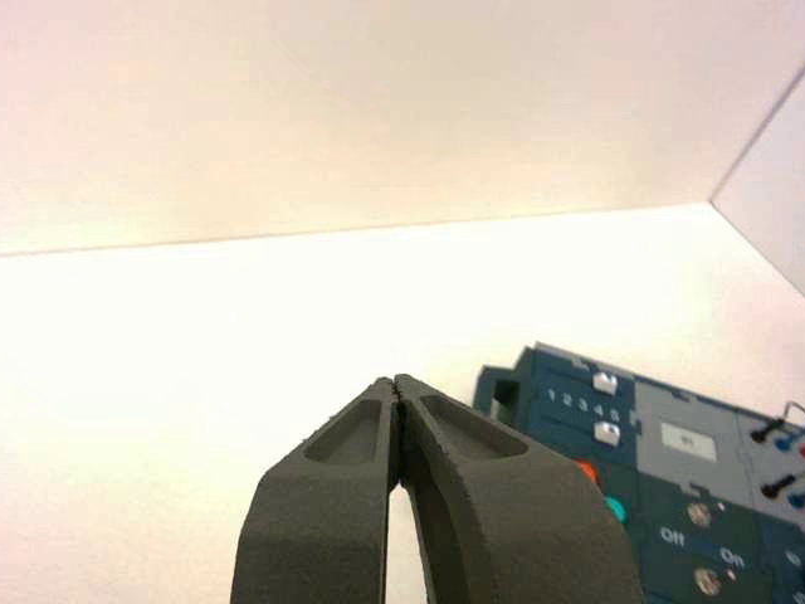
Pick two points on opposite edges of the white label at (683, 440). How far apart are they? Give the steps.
Real span ~ 5.2 cm
Edges: (661, 433), (716, 451)
Span in pixels = sqrt((716 - 661)**2 + (451 - 433)**2) = 58 px
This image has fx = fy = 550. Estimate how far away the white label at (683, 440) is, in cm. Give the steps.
Depth = focal length * real span / span in pixels = 550 * 5.2 / 58 = 49.3 cm
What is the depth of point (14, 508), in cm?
45.9
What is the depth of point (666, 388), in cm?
52.9
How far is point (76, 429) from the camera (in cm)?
51.2
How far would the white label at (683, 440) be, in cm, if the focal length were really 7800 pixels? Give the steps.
Depth = focal length * real span / span in pixels = 7800 * 5.2 / 58 = 699.3 cm
